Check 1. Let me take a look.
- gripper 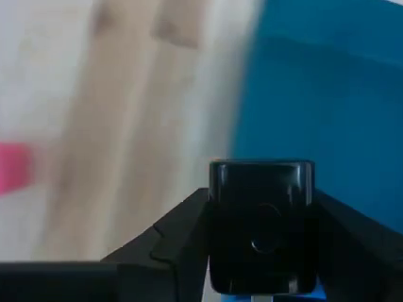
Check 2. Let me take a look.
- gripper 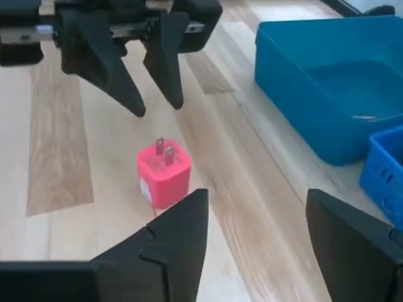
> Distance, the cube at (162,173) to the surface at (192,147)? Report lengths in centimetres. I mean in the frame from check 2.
About 7.9 cm.
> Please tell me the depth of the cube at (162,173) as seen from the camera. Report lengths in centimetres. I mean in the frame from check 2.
About 22.5 cm.
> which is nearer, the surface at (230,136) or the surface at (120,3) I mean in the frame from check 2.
The surface at (120,3).
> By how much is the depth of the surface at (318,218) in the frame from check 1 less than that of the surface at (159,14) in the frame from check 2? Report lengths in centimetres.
17.6 cm.
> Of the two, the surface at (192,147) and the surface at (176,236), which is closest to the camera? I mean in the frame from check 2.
The surface at (176,236).
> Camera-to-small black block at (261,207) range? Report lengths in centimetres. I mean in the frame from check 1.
About 8.5 cm.
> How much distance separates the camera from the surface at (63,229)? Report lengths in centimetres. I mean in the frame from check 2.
About 23.1 cm.
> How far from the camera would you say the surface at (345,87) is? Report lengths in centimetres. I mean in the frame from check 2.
About 40.3 cm.
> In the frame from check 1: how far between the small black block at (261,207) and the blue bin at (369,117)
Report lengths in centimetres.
About 21.6 cm.
